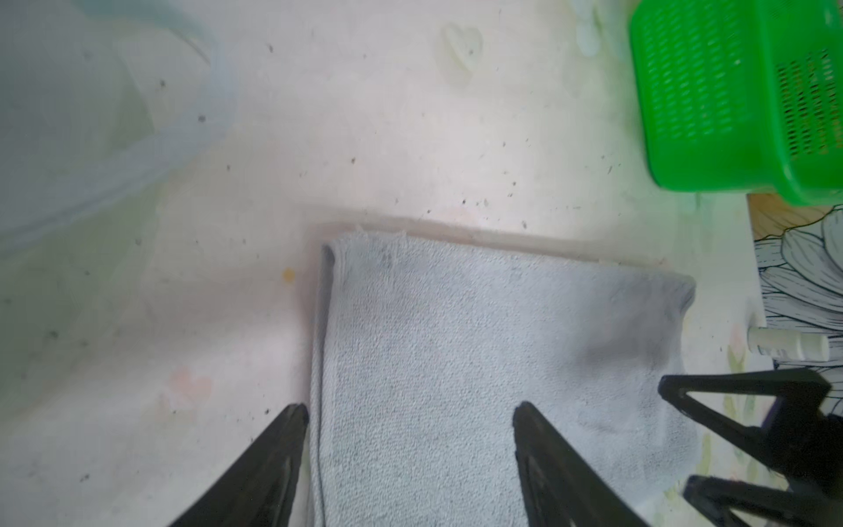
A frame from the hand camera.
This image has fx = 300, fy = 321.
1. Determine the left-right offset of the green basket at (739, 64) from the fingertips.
Right 27.1 cm.
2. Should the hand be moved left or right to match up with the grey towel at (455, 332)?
Right.
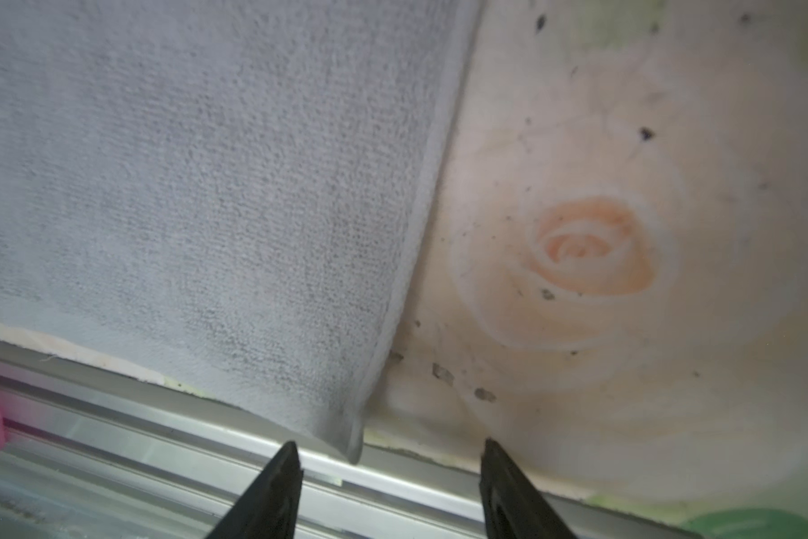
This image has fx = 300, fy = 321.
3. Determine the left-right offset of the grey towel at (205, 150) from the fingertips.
Left 5.2 cm.
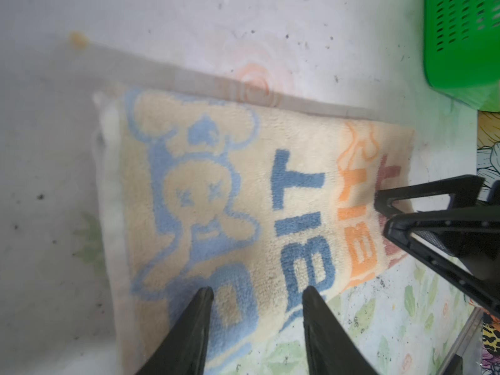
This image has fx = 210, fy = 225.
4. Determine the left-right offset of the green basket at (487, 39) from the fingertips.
Right 24.5 cm.
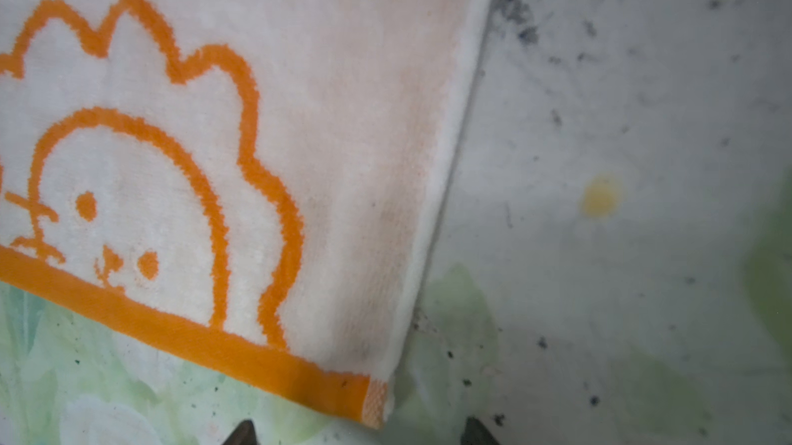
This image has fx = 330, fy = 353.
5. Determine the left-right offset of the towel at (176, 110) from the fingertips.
Left 5.8 cm.
